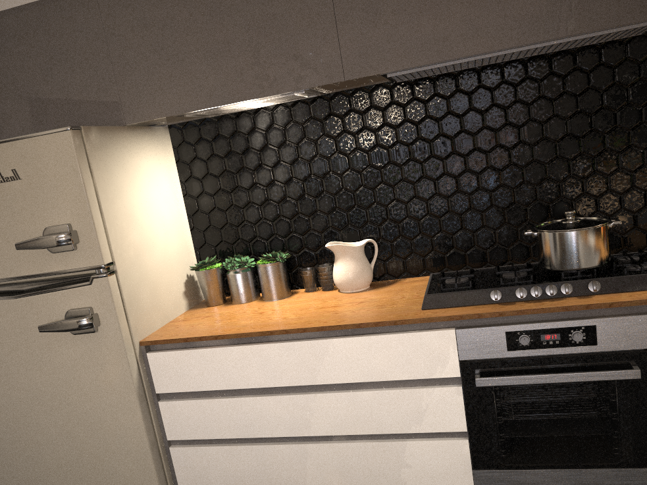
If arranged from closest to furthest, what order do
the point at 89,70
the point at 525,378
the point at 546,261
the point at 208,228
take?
the point at 525,378
the point at 546,261
the point at 89,70
the point at 208,228

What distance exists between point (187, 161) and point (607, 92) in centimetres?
176

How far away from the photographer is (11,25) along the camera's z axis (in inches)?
94.3

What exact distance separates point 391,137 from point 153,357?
1309 mm

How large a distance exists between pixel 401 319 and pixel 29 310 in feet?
4.59

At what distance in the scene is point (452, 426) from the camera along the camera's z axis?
6.56 feet

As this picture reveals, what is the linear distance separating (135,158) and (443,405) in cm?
154

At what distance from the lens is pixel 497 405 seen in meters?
1.95

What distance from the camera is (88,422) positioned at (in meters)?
2.24

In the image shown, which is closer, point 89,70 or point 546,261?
point 546,261

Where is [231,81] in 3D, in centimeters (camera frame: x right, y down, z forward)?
(-35, -60, 222)

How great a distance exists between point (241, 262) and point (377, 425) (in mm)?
960

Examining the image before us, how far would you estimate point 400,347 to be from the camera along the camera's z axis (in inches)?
78.3

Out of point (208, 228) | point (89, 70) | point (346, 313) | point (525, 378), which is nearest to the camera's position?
point (525, 378)

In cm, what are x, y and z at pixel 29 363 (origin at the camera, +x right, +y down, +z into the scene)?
(-115, 47, 225)

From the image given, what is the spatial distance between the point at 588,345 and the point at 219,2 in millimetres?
1744

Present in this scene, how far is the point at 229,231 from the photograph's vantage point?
2709mm

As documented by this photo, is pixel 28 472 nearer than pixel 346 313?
No

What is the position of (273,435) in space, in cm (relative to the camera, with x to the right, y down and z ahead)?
(-19, 73, 218)

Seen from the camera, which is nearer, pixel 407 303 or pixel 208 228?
pixel 407 303

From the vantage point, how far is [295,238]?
2638 mm

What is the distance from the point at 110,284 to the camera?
2.12 metres

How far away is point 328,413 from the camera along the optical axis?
6.90ft
